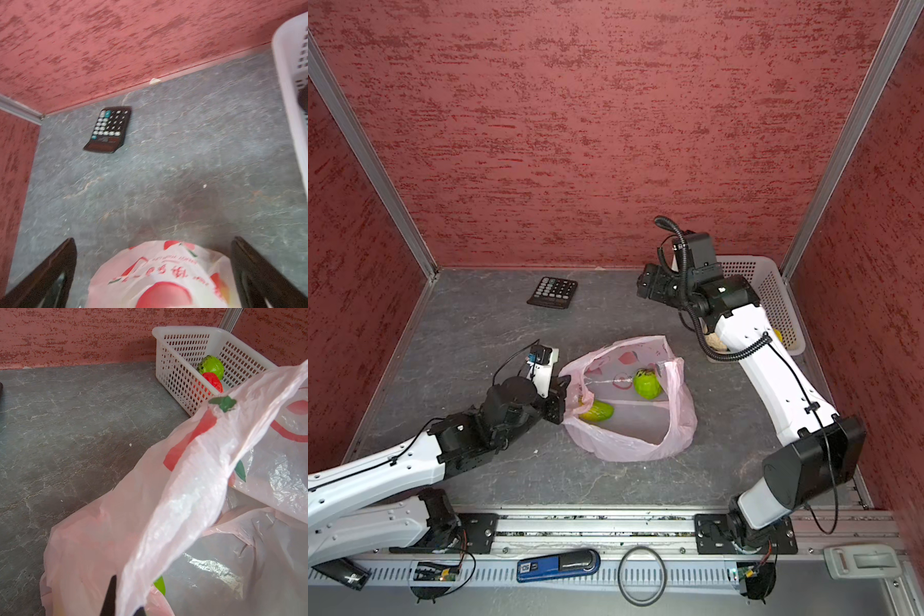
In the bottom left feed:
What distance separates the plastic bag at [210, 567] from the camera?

The plastic bag at [210, 567] sits about 29.8 cm away.

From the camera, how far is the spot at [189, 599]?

It's roughly 26.5 cm from the lens.

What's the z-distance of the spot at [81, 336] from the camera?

Its depth is about 50.1 cm.

